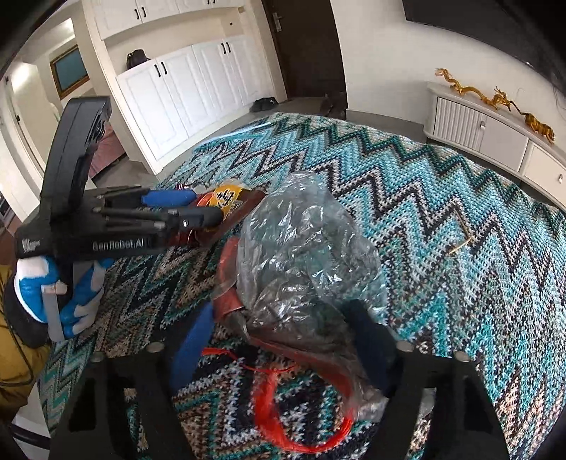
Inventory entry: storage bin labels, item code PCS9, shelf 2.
Which of pixel (x=190, y=106) and pixel (x=147, y=340) is the camera farther from? Answer: Pixel (x=190, y=106).
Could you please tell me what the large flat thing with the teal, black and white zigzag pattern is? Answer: It appears to be a rug covering the floor.
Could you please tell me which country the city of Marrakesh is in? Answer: Morocco
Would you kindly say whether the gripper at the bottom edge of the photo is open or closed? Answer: It is open.
For this image, determine the depth of pixel (x=414, y=110). (Unit: metres) Answer: 0.997 m.
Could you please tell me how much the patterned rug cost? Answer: Sorry, the photo can't tell me.
Who's closer to the camera, the spot @ (x=456, y=249) or the wrapper @ (x=226, y=198)? Answer: The spot @ (x=456, y=249).
Distance, pixel (x=147, y=340) to the wrapper @ (x=226, y=198)? (Unit: metres) Answer: 0.129 m.
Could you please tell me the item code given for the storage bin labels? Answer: PCS9
